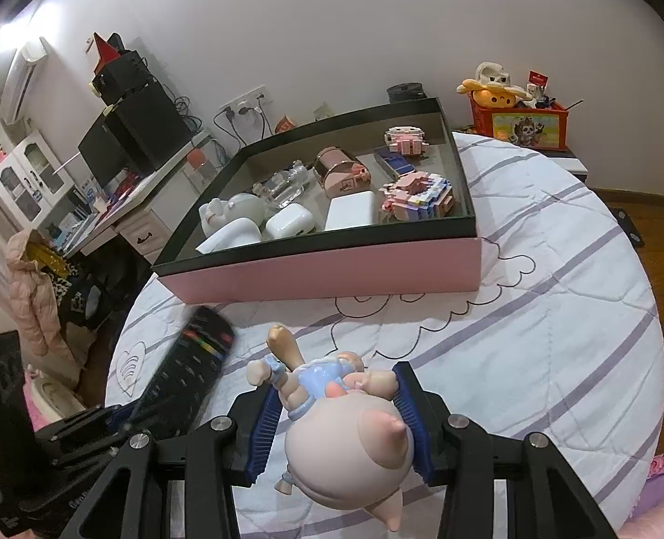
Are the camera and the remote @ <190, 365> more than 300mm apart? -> no
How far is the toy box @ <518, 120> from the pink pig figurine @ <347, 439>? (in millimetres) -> 1000mm
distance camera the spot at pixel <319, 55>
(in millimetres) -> 863mm
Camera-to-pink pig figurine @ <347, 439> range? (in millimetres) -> 71mm
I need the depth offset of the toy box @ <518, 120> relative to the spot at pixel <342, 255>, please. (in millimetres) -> 504mm
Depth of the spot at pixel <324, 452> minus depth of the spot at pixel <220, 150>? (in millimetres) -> -1163mm
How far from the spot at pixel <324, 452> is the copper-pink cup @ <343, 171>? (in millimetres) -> 226mm
